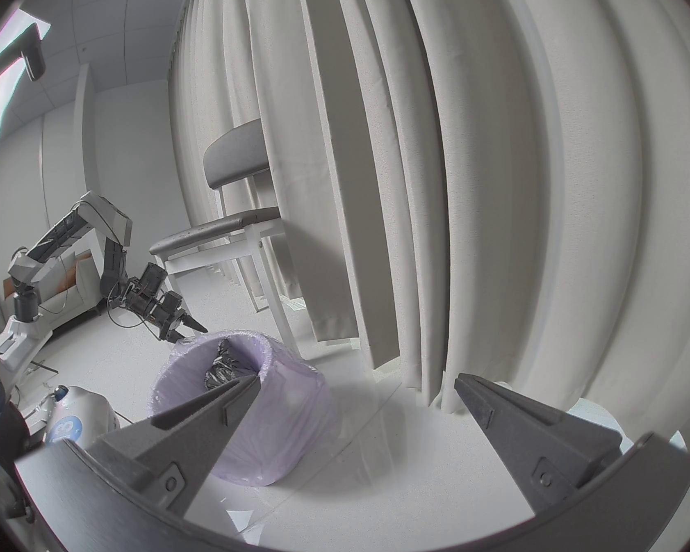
From the lens, the surface at (428,350) is about 0.323 m away.
Measured from the camera, the surface at (323,181) is 0.477 m away.
In camera coordinates, the surface at (451,370) has a depth of 0.307 m.
A straight line from the surface at (451,370) to the surface at (283,251) would be 0.787 m long.
Looking through the camera, the surface at (301,278) is about 0.590 m away.
In this image, the depth of the surface at (321,106) is roughly 0.315 m.
Looking at the surface at (481,315) and the surface at (283,251), the one further back is the surface at (283,251).
